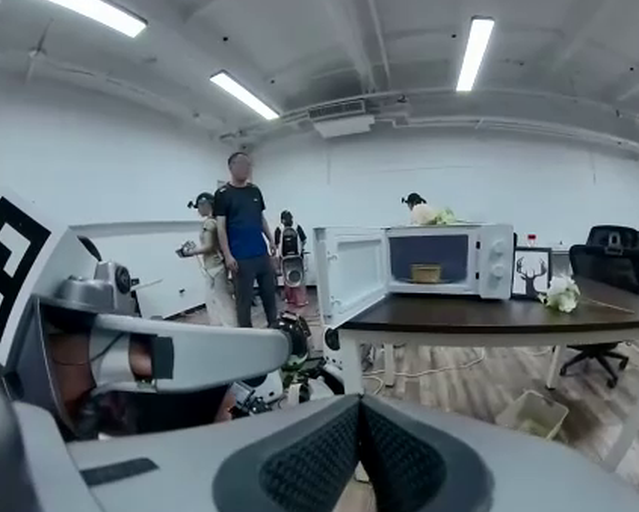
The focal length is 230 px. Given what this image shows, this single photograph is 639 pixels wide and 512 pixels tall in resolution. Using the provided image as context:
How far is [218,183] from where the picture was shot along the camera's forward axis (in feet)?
13.803

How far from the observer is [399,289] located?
782 mm

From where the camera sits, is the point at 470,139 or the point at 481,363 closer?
the point at 481,363

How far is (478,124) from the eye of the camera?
2.848m

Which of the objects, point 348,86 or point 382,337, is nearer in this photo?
point 382,337

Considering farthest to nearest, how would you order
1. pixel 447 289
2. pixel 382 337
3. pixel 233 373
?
pixel 447 289, pixel 382 337, pixel 233 373

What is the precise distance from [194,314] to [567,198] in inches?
256.00

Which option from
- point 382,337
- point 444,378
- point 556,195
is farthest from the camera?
point 556,195

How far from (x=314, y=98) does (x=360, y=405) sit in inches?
171.90

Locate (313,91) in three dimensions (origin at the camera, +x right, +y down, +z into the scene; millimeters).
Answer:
(-188, -2654, 3385)

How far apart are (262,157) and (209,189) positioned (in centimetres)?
138.2

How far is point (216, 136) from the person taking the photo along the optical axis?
406.9cm

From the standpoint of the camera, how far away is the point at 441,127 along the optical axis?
328.7cm

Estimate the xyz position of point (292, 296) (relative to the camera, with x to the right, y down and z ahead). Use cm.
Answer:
(-43.8, 63.6, 360.1)

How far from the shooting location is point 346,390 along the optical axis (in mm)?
665

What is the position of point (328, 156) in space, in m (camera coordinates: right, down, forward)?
(0.128, -1.868, 4.194)

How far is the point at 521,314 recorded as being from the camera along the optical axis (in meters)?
0.456

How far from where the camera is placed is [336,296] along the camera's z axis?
1.808 ft

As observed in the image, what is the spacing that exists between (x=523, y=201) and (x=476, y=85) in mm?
1977

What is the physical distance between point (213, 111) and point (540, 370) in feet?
17.015

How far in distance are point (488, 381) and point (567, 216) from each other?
3541 millimetres

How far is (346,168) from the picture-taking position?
4069 mm

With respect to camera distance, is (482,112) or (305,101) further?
(305,101)
